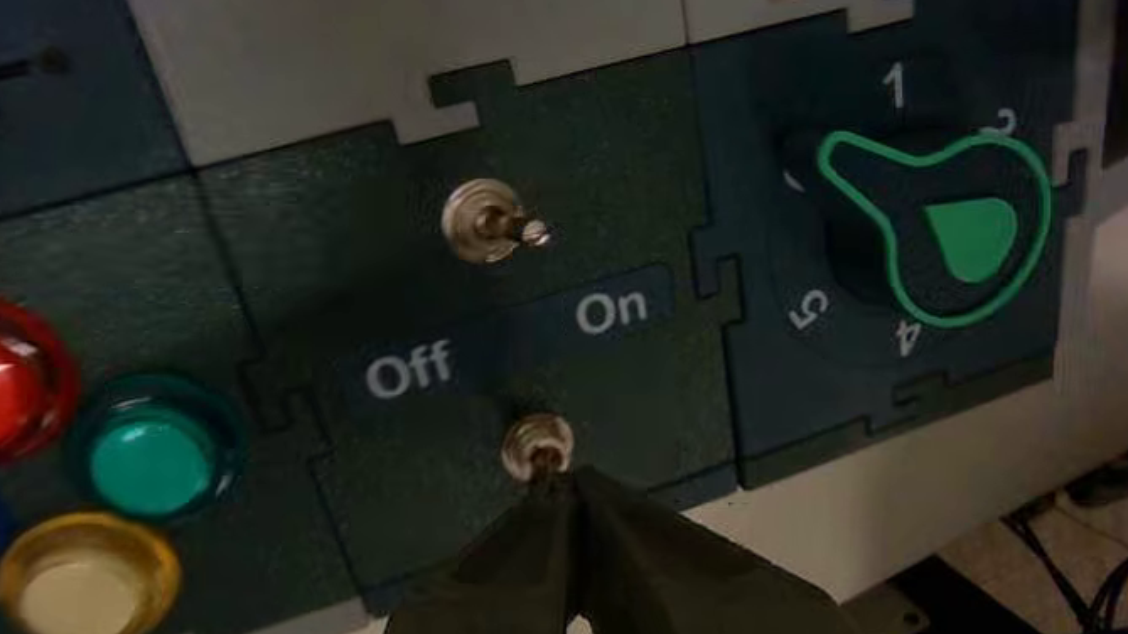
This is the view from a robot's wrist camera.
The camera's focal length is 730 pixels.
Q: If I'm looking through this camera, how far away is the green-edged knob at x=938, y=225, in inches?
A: In camera coordinates, the green-edged knob at x=938, y=225 has a depth of 6.0 inches.
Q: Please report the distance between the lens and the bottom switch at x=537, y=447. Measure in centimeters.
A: The estimated depth of the bottom switch at x=537, y=447 from the camera is 16.6 centimeters.
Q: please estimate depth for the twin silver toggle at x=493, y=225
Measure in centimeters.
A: Measured from the camera, the twin silver toggle at x=493, y=225 is 14.4 centimeters away.
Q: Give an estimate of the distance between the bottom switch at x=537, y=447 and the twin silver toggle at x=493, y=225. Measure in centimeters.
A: The actual distance between the bottom switch at x=537, y=447 and the twin silver toggle at x=493, y=225 is close to 5.2 centimeters.
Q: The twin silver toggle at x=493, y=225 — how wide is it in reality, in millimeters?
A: From the image, the width of the twin silver toggle at x=493, y=225 is estimated at 17 millimeters.
